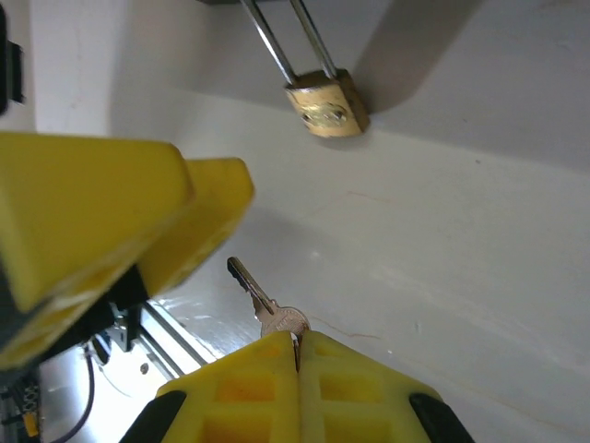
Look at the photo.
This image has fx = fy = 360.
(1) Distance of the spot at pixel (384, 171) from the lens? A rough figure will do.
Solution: 15 cm
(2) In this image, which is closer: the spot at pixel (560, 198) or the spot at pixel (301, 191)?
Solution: the spot at pixel (560, 198)
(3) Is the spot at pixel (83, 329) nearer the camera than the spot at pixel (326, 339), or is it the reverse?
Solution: the spot at pixel (326, 339)
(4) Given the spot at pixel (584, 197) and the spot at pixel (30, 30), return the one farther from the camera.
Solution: the spot at pixel (30, 30)
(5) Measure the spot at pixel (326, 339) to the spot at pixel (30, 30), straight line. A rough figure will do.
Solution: 63 cm
